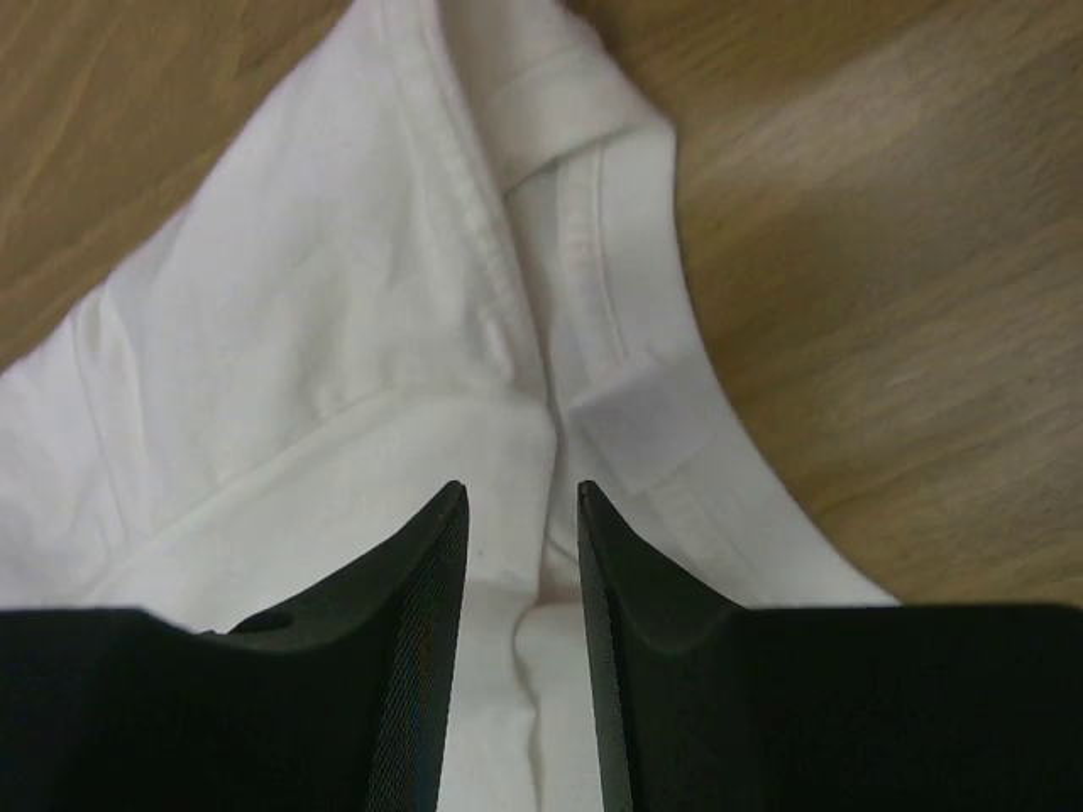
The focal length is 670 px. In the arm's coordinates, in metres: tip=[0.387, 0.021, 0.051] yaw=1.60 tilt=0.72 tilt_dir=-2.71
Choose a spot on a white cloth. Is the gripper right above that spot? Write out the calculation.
White cloth: at (415, 288)
Where the gripper would land: (562, 457)
Offset right in the picture ≈ -0.032 m
Offset up in the picture ≈ 0.046 m
Picture right, in the arm's axes = (cos(yaw), sin(yaw)) = (cos(1.60), sin(1.60)) = (-0.029, 1.000)
Picture up, in the arm's axes = (-sin(yaw), cos(yaw)) = (-1.000, -0.029)
Move = offset right × picture right + offset up × picture up = -0.032 × (-0.029, 1.000) + 0.046 × (-1.000, -0.029) = (-0.045, -0.033) m
Target = tip + move = (0.387, 0.021) + (-0.045, -0.033) = (0.342, -0.012) m
Distance to move = √((-0.045)² + (-0.033)²) = 0.056 m
Lined up (within 0.02 m)? 0.056 ≥ 0.02, so no
